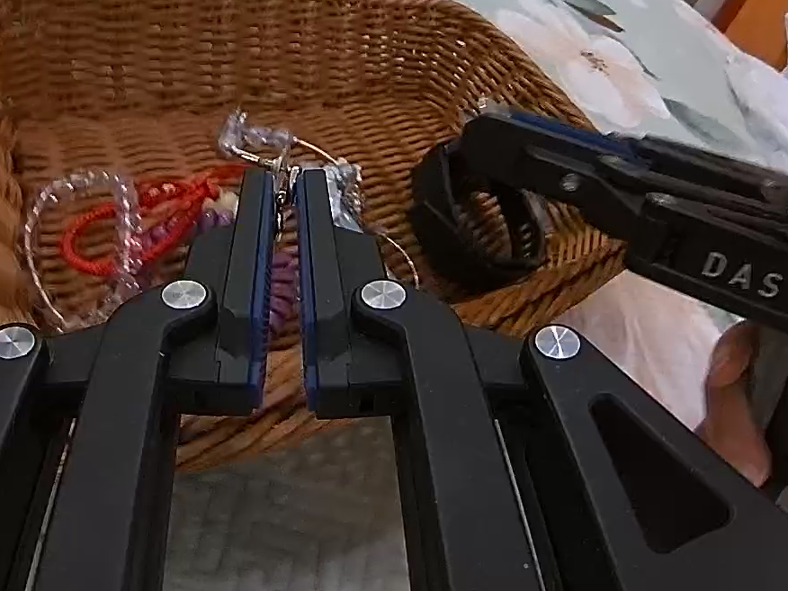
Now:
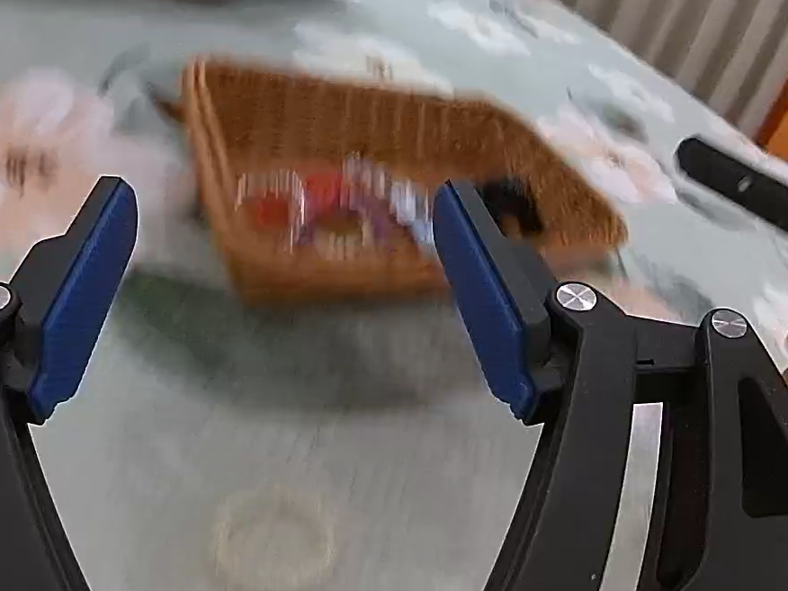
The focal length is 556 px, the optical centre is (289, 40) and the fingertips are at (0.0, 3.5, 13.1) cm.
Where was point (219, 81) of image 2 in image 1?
out of view
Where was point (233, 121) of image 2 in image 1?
[36, 63]
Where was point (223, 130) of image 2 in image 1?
out of view
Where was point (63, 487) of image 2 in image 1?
out of view
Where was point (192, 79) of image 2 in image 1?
out of view
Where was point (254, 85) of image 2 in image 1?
out of view
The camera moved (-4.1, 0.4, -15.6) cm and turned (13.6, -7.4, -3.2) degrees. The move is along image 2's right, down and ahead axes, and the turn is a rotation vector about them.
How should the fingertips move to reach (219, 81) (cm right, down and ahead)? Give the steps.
In image 1: out of view, so can't triangulate
Estimated depth ≈ 37.5 cm
Right of the camera = (x - centre x) × depth / focal length = (219 - 289) × 37.5 / 556 = -4.7 cm
Down from the camera = (y - centre y) × depth / focal length = (81 - 40) × 37.5 / 556 = 2.8 cm
From the fingertips = (right, down, depth) - fingertips = (-4.7, 2.8, 37.5) - (0.0, 3.5, 13.1) = (-4.7, -0.7, 24.4) cm
Would the fingertips close on that exact spot? no
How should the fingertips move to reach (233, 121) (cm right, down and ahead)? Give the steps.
In image 1: (36, 63)
Lens distortion: too large to triangulate
Estimated depth ≈ 38.2 cm
Right of the camera = (x - centre x) × depth / focal length = (233 - 289) × 38.2 / 556 = -3.8 cm
Down from the camera = (y - centre y) × depth / focal length = (121 - 40) × 38.2 / 556 = 5.6 cm
From the fingertips = (right, down, depth) - fingertips = (-3.8, 5.6, 38.2) - (0.0, 3.5, 13.1) = (-3.8, 2.1, 25.1) cm
Would the fingertips close on that exact spot? no
